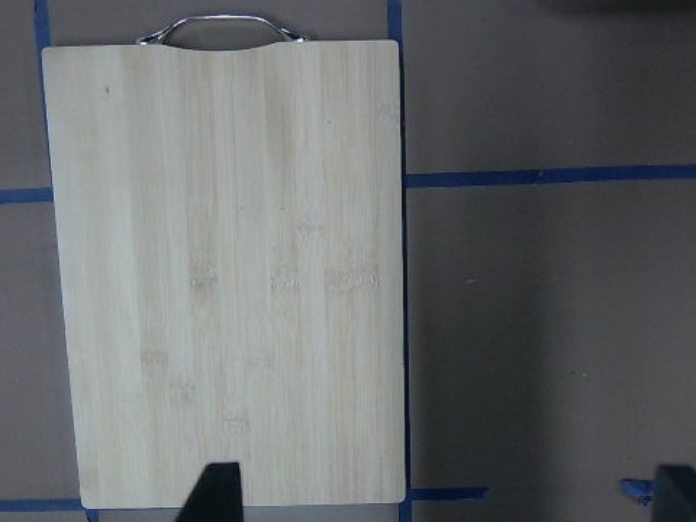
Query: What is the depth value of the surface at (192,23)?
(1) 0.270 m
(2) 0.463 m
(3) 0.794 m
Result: 2
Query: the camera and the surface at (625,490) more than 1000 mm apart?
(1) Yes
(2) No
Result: 2
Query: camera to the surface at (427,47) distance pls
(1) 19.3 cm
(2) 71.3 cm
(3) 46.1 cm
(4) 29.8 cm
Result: 3
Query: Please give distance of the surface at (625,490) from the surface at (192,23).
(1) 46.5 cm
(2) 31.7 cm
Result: 1
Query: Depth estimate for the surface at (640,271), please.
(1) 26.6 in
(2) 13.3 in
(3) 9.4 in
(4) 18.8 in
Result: 4
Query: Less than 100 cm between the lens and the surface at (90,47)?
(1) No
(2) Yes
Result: 2
